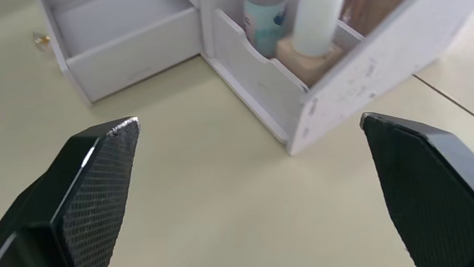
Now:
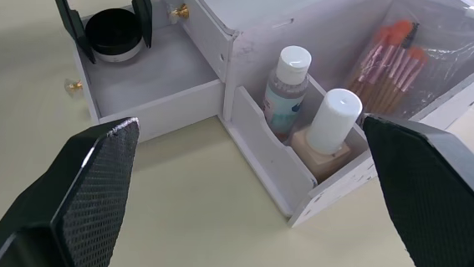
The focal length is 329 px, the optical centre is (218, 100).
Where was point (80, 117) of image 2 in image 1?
[53, 75]
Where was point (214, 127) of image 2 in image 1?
[198, 67]
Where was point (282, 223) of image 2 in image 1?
[279, 152]
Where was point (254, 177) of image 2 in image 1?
[246, 109]
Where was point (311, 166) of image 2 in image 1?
[300, 73]
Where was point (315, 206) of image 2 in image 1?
[313, 123]
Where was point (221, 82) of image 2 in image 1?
[196, 8]
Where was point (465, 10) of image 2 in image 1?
out of view
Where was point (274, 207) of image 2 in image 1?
[271, 136]
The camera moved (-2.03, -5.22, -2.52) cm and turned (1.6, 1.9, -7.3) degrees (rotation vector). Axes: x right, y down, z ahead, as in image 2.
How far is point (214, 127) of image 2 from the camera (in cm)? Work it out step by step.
Match in image 1: (198, 67)
Lens distortion: small
Corrected for the turn = (198, 67) rotated by (-1.6, -1.9, 7.3) degrees = (191, 73)
Shift in y = 73 - 127 = -54 px
Pixels from centre = 73 - 100 = -27 px
Depth = (focal length · move down - pixels from centre · move ahead) / shift = (329 · (-5.22) - (-27) · (-2.52)) / (-54) = (-1717.38 - 68.04) / (-54) = -1785.42 / (-54) = 33.1 cm
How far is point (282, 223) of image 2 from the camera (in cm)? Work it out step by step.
Match in image 1: (279, 152)
Lens distortion: small
Corrected for the turn = (279, 152) rotated by (-1.6, -1.9, 7.3) degrees = (260, 168)
Shift in y = 168 - 223 = -55 px
Pixels from centre = 168 - 100 = 68 px
Depth = (focal length · move down - pixels from centre · move ahead) / shift = (329 · (-5.22) - 68 · (-2.52)) / (-55) = (-1717.38 - (-171.36)) / (-55) = -1546.02 / (-55) = 28.1 cm
